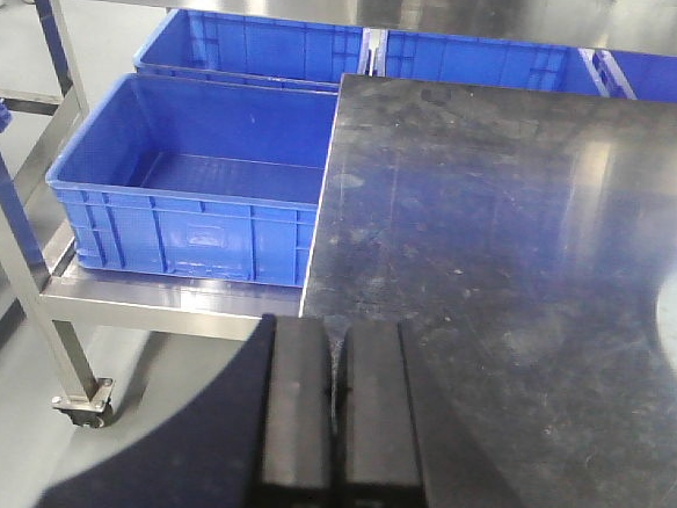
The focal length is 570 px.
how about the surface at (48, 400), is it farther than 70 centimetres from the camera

yes

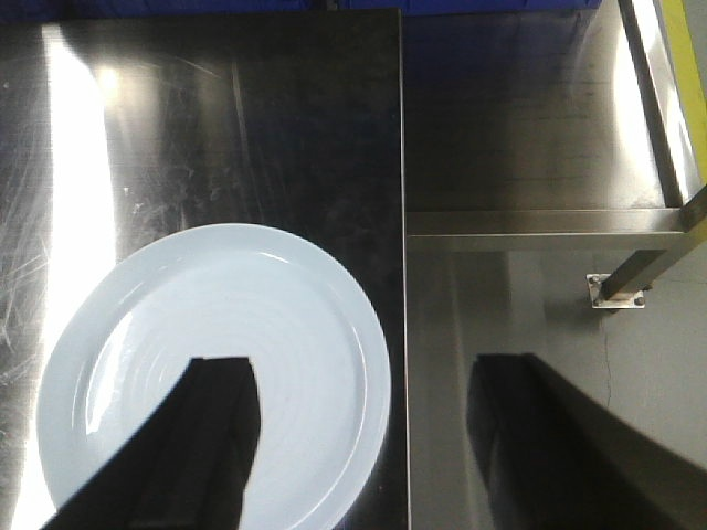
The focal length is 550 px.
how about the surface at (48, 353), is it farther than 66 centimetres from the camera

no

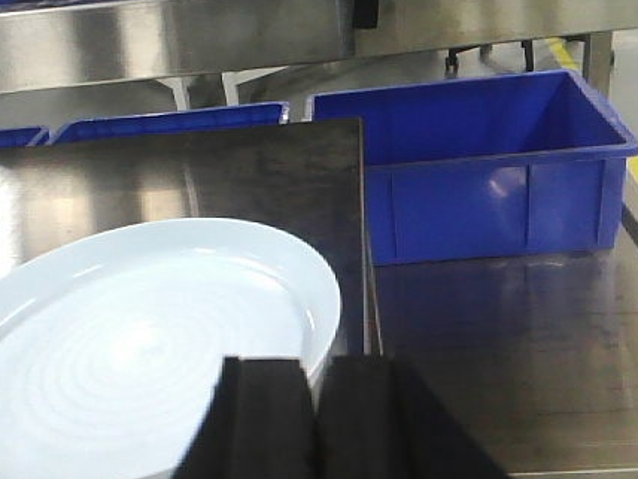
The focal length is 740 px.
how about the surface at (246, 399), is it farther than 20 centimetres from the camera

no

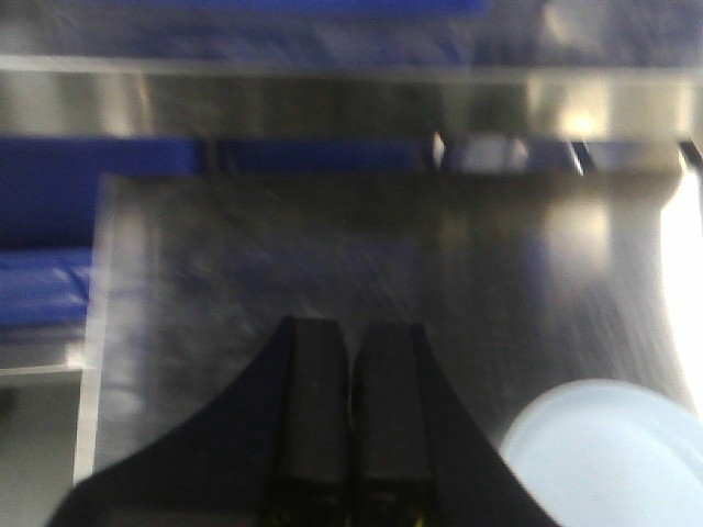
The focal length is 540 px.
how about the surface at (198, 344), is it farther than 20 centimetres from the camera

yes

